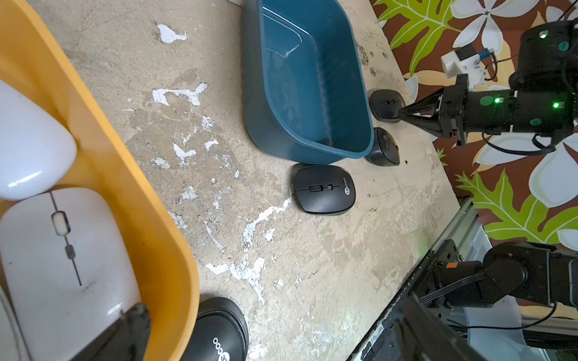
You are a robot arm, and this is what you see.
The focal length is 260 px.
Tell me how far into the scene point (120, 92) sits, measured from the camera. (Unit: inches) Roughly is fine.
9 inches
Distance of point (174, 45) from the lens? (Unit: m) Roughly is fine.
0.26 metres
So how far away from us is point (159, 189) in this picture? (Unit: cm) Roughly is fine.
22 centimetres
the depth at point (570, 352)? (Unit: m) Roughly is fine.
0.57 metres
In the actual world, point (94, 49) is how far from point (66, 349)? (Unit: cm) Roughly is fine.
21 centimetres
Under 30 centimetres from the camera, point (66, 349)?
Yes
